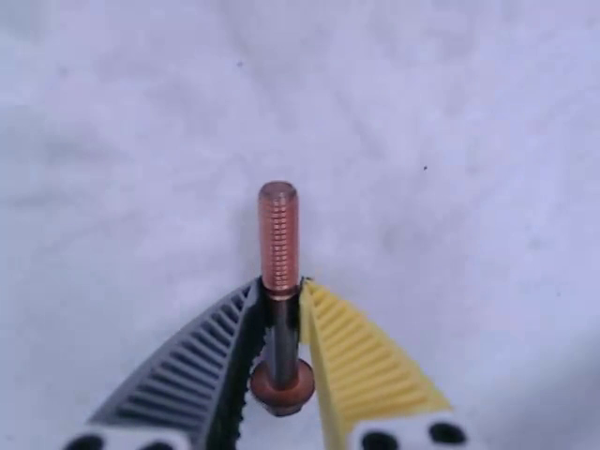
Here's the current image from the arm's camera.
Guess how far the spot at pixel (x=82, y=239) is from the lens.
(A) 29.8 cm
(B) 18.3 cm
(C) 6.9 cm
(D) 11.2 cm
D
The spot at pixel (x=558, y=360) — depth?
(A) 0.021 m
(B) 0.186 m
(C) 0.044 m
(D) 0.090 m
B
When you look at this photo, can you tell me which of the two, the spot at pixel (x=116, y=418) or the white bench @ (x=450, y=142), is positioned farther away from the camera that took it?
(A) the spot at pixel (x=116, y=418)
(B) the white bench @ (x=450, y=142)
B
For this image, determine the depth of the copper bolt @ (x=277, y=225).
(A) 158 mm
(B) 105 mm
B
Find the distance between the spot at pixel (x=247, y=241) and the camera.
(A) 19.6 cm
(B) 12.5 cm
B
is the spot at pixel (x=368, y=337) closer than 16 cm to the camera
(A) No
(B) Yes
B
